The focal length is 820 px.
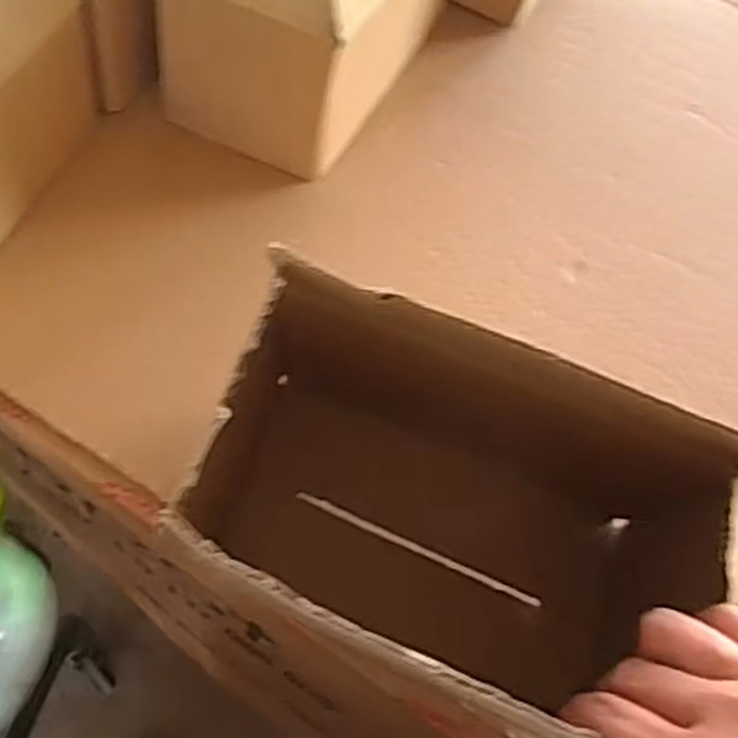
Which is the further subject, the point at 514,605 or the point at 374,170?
the point at 374,170

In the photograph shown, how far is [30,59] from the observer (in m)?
0.483

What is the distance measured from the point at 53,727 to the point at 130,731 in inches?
4.16

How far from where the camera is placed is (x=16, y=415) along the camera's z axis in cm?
53.1

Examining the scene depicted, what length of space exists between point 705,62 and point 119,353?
574mm

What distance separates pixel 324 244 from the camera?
61.2 centimetres

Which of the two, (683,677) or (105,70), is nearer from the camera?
(683,677)

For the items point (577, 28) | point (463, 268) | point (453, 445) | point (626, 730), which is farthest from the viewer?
point (577, 28)

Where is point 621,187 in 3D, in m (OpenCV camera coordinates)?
(0.200, -0.148, 0.669)

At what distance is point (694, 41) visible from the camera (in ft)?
2.431

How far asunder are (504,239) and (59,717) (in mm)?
942

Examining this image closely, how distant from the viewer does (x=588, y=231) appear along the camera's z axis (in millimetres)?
648

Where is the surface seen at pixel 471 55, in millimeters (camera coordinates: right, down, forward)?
(89, -272, 693)

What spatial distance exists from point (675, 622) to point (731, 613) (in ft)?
0.079

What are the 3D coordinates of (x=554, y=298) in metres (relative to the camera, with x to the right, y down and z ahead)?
(0.135, -0.055, 0.623)

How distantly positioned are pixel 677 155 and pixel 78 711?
1043 mm

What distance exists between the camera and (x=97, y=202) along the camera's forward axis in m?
0.599

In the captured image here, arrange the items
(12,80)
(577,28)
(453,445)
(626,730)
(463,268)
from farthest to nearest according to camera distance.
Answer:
1. (577,28)
2. (463,268)
3. (453,445)
4. (12,80)
5. (626,730)

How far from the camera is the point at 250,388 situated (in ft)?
1.735

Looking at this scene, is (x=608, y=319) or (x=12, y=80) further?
(x=608, y=319)

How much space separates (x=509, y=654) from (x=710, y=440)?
23.6 centimetres

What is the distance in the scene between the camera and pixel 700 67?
74.3 cm

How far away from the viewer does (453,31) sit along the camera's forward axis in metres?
0.695
